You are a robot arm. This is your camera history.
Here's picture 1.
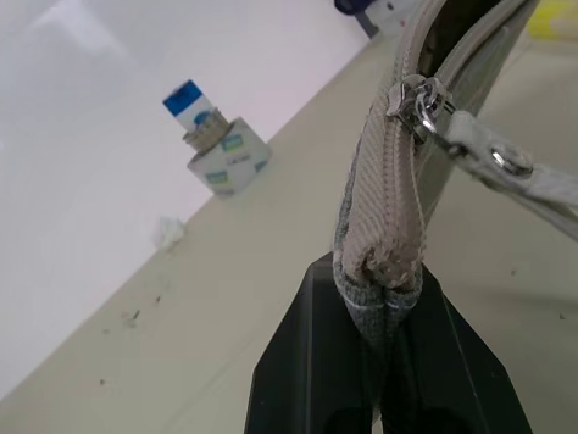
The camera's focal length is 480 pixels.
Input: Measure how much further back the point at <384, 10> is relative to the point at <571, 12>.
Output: Around 282 mm
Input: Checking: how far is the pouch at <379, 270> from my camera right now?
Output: Around 64 mm
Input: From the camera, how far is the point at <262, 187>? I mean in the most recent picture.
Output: Around 516 mm
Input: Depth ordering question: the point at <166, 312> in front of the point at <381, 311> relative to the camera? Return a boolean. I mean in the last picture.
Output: False
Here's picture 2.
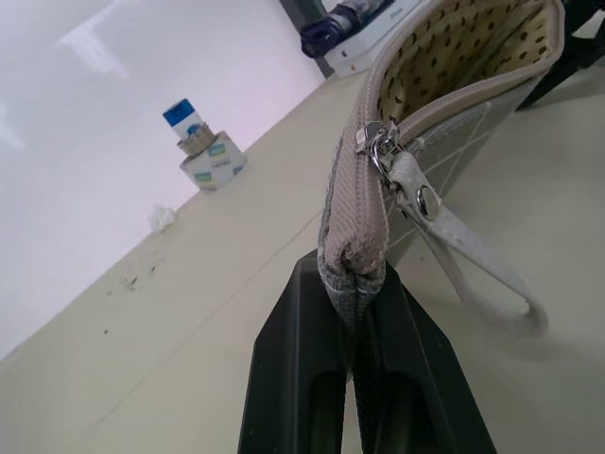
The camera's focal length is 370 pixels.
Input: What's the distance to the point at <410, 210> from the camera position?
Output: Around 80 mm
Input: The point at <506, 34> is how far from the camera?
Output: Around 136 mm
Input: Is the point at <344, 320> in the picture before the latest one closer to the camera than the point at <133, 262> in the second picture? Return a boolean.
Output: True
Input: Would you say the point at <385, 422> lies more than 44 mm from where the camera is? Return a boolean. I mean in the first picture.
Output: True
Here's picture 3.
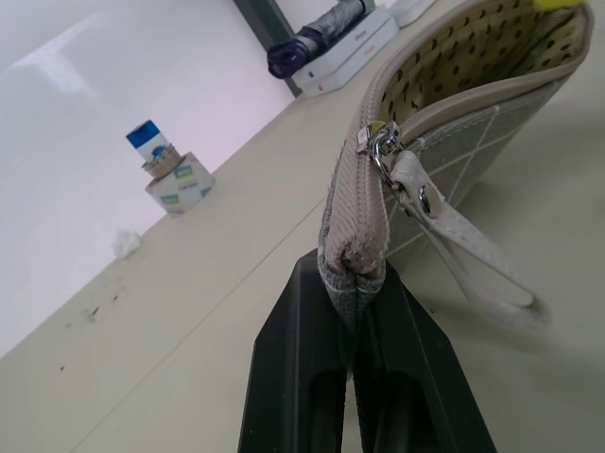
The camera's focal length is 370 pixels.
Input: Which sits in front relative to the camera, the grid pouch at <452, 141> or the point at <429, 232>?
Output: The point at <429, 232>
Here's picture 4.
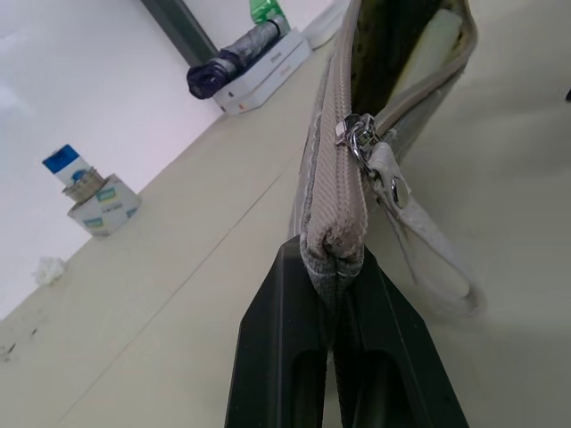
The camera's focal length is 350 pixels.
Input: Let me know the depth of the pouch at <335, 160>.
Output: Around 75 mm
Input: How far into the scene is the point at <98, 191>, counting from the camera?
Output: Around 496 mm
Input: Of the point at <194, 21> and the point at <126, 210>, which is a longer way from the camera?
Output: The point at <194, 21>
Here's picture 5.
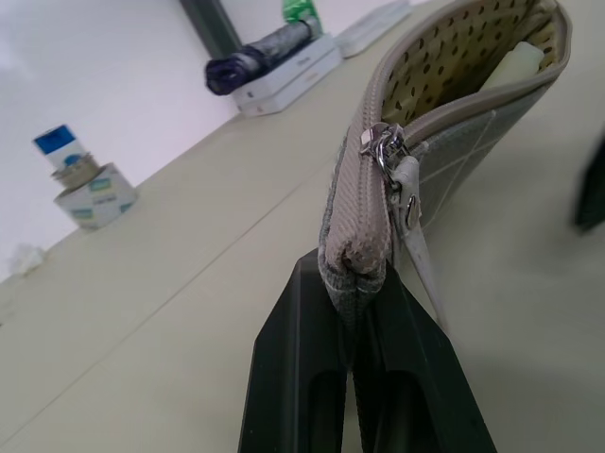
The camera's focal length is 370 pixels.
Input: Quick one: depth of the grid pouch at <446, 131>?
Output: Around 100 mm
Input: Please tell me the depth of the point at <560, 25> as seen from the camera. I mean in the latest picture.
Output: Around 139 mm
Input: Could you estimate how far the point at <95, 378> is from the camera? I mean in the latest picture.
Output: Around 230 mm
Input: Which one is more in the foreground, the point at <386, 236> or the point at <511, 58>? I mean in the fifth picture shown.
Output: The point at <386, 236>
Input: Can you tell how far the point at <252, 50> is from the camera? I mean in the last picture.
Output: Around 547 mm
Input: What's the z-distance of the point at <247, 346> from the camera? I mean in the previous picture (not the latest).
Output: Around 61 mm
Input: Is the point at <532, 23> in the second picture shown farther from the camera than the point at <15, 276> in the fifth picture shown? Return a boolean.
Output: False
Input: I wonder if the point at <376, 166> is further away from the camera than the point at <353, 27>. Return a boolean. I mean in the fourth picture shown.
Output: False
